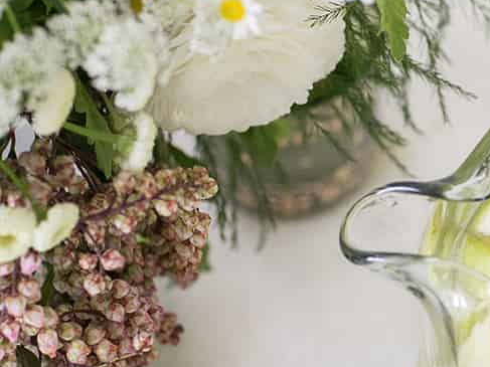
The distance between the camera and the white ranunculus flower at column 253, row 62 comes out to 67 centimeters.
Straight-line distance, the spot at column 236, row 177 to the white ranunculus flower at column 253, row 62: 18 centimeters.
The distance between the lens and the spot at column 317, row 324 is 90 centimeters.
In camera coordinates, the spot at column 381, row 334 has a depth of 89 centimeters.
